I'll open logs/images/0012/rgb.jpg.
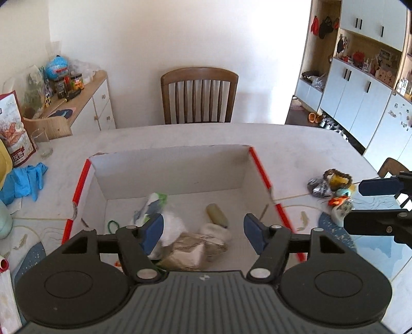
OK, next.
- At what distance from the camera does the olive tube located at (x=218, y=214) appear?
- Approx. 31.9 centimeters
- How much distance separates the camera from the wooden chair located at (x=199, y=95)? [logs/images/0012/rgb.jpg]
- Approx. 111.1 centimeters
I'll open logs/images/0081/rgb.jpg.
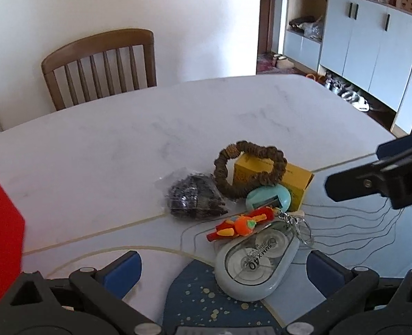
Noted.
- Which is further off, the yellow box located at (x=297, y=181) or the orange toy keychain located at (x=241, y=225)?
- The yellow box
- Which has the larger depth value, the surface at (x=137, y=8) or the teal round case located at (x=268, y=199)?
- The surface at (x=137, y=8)
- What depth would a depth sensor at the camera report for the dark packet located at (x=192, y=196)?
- Approx. 22.7 centimeters
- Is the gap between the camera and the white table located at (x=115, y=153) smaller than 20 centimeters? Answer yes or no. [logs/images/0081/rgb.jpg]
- No
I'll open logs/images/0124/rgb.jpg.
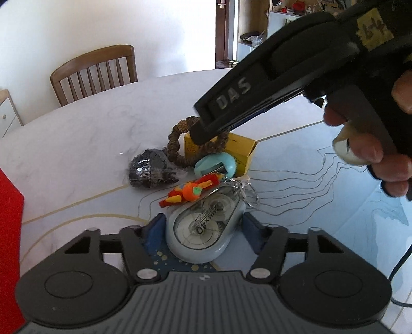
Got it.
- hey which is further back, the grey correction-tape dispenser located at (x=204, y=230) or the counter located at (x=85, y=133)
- The counter
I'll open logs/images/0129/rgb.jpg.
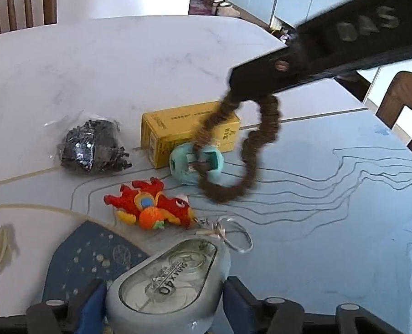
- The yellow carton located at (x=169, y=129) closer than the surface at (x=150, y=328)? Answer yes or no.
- No
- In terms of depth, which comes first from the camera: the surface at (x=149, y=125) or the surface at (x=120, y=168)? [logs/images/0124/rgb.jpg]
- The surface at (x=120, y=168)
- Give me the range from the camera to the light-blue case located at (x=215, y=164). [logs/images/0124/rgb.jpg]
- Approx. 17.2 centimeters
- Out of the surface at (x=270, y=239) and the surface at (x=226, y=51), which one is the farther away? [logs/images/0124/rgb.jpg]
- The surface at (x=226, y=51)
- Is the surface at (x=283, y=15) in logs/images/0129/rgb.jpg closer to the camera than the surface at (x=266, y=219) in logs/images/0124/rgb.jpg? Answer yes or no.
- No
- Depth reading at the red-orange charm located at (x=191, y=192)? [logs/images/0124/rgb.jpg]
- Approx. 15.3 centimeters
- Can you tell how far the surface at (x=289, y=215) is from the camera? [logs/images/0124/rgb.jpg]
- Approx. 16.8 centimeters
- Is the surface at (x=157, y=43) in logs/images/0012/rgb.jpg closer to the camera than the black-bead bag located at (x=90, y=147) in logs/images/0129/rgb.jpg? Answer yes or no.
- No
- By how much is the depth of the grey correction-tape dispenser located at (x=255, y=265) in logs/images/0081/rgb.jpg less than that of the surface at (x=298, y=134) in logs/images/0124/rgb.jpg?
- 7.3 centimeters
